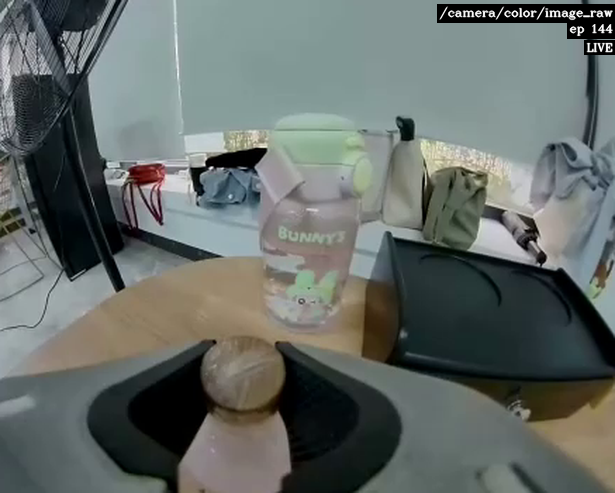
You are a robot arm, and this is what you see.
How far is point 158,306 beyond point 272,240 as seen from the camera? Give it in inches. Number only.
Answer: 1.6
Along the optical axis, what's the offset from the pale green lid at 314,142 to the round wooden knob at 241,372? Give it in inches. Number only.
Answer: -1.8
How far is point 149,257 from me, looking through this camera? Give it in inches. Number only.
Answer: 38.1
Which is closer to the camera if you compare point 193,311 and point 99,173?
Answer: point 193,311
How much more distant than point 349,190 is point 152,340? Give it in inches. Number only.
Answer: 0.9
